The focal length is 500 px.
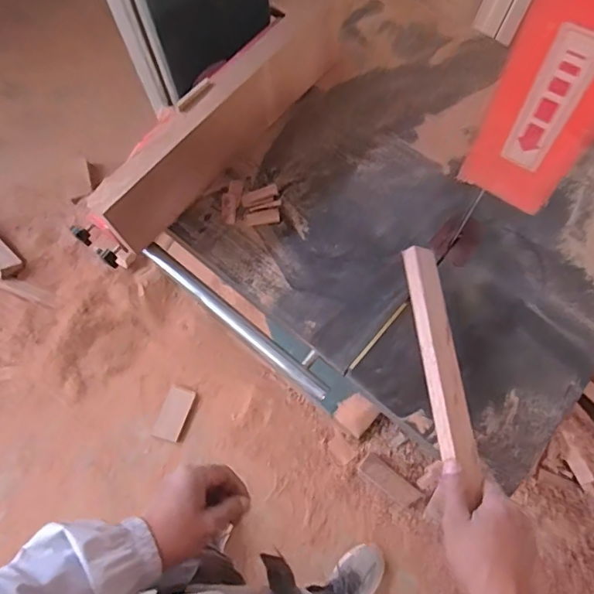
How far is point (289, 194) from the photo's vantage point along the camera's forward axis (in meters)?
0.689

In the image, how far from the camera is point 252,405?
1.407 meters

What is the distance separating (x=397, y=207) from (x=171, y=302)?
98.0 centimetres

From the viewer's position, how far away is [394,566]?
1.282 metres

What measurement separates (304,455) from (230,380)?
0.296 metres

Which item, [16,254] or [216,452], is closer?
[216,452]

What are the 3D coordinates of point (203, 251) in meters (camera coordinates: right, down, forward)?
(-0.125, -0.060, 0.660)

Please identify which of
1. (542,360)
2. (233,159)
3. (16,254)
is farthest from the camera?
(16,254)

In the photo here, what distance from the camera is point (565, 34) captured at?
0.266 meters

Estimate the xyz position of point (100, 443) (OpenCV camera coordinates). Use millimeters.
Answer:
(-553, 413, 1397)

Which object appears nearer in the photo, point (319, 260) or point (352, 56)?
point (319, 260)

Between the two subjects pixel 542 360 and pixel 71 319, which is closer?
pixel 542 360

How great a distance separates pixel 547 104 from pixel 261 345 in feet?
1.383

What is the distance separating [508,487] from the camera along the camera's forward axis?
0.559 metres

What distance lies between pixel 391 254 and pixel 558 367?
0.804 feet

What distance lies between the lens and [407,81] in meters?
0.766

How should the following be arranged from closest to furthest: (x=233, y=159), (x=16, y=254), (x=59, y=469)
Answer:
(x=233, y=159), (x=59, y=469), (x=16, y=254)

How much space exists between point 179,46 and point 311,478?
108.2 cm

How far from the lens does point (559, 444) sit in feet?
4.328

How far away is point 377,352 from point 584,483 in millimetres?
1035

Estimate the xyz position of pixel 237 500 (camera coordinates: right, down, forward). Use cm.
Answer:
(-6.3, 21.4, 52.0)

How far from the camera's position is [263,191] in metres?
0.692

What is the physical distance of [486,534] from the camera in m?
0.430
